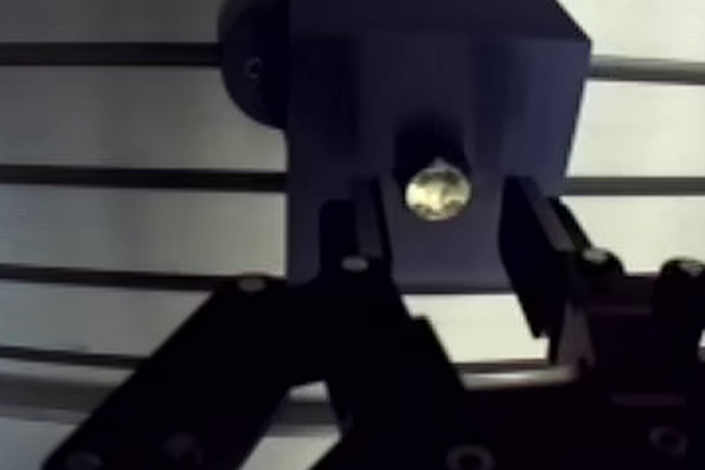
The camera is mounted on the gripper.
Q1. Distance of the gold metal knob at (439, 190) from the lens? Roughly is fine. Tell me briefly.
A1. The distance between the lens and the gold metal knob at (439, 190) is 182 mm.

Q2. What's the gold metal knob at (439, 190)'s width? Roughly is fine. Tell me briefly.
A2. The gold metal knob at (439, 190) measures 15 mm across.

